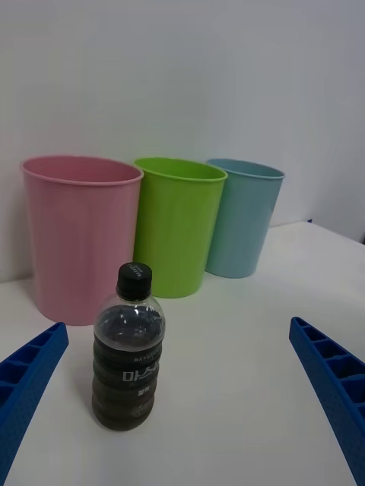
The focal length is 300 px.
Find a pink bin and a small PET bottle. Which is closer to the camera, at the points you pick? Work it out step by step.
Pink bin: at (79, 235), depth ≈ 38.5 cm
Small PET bottle: at (128, 352), depth ≈ 26.3 cm
Depths: 26.3 < 38.5
Closer to the camera: small PET bottle
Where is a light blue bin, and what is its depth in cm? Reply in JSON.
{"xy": [242, 218], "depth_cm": 57.8}
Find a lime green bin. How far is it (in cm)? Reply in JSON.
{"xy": [176, 225], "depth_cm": 48.2}
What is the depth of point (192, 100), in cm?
57.8
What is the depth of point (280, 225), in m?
0.963
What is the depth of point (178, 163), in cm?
58.6
